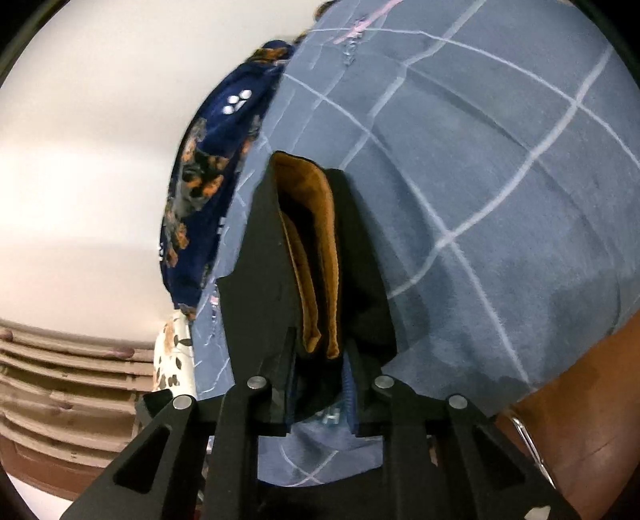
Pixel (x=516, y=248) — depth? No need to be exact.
Roughly 4 in.

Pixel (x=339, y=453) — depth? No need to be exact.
Roughly 8 in.

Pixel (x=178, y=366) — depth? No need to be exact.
Roughly 32 in.

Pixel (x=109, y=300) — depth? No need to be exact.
Roughly 32 in.

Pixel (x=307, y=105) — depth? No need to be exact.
Roughly 11 in.

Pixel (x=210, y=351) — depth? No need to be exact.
Roughly 23 in.

